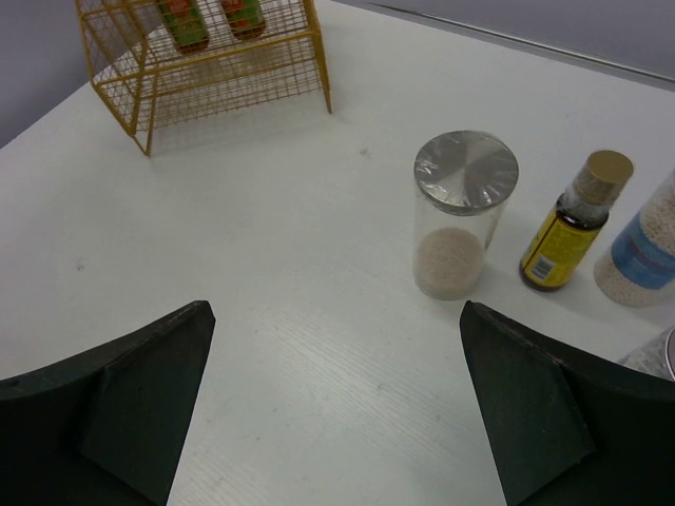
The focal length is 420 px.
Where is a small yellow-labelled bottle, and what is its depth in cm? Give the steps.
Position in the image: (580, 213)
Edge pixels: (554, 206), (597, 234)
Apparent size = √((597 − 554)² + (234 − 206)²) = 51 px
Physical size ≈ 3.5 cm
Distance from the camera = focal length × physical size / apparent size = 420 × 3.5 / 51 = 28.8 cm
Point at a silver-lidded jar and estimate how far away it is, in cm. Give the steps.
Position in the image: (465, 169)
Edge pixels: (416, 215), (500, 215)
Apparent size = 500 − 416 = 84 px
Physical size ≈ 5.8 cm
Distance from the camera = focal length × physical size / apparent size = 420 × 5.8 / 84 = 29.0 cm
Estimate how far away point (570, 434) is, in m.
0.077
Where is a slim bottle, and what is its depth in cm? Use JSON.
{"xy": [181, 16], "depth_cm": 54.9}
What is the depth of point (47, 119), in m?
0.625
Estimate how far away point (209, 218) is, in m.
0.480
